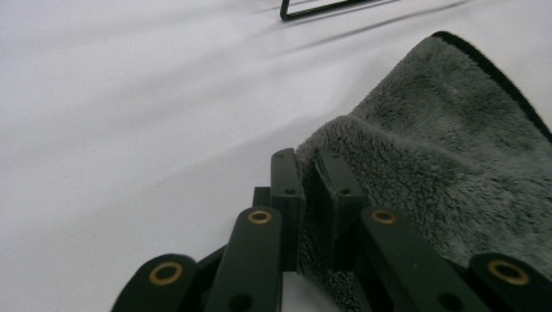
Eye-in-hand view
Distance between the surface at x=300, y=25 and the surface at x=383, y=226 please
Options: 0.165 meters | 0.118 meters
0.165 meters
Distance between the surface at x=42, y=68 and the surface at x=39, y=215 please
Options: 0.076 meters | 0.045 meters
0.076 meters
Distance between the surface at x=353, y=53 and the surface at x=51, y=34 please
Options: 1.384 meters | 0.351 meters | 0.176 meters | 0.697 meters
0.176 meters
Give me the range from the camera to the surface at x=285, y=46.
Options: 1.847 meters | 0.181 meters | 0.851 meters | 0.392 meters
0.181 meters
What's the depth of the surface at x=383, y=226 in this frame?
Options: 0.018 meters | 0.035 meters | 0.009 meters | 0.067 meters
0.067 meters
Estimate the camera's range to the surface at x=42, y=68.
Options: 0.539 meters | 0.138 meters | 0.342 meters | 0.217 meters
0.138 meters
